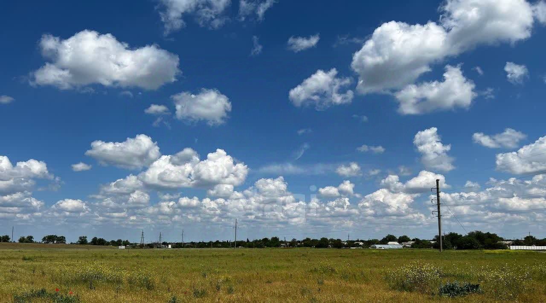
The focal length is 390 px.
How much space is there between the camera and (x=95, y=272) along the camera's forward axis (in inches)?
946

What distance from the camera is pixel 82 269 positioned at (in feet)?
87.4

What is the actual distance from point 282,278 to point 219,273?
21.8 ft

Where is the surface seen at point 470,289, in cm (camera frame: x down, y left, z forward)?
(684, -975, 1922)

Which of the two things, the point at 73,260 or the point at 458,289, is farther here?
the point at 73,260

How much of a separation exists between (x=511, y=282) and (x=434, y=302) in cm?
587

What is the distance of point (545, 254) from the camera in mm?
70125

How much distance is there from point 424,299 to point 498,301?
9.64 ft

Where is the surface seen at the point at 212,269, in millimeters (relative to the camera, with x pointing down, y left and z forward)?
(11214, 5759, 36844)

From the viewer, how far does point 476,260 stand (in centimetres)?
5200

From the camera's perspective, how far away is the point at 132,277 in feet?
79.4

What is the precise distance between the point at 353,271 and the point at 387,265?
1161 centimetres

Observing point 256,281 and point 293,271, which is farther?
point 293,271

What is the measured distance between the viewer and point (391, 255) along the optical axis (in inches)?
2749

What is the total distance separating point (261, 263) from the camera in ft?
158

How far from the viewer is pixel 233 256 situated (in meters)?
71.8

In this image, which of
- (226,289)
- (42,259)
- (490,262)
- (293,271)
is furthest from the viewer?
(42,259)

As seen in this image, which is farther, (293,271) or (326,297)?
(293,271)

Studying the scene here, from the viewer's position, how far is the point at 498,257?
5966 centimetres

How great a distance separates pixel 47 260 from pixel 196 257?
22052mm

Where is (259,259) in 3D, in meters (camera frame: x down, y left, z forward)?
(16.25, 2.08, 58.44)

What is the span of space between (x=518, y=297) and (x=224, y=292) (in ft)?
46.4

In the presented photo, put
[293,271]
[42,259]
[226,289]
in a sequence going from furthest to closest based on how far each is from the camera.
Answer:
[42,259] → [293,271] → [226,289]
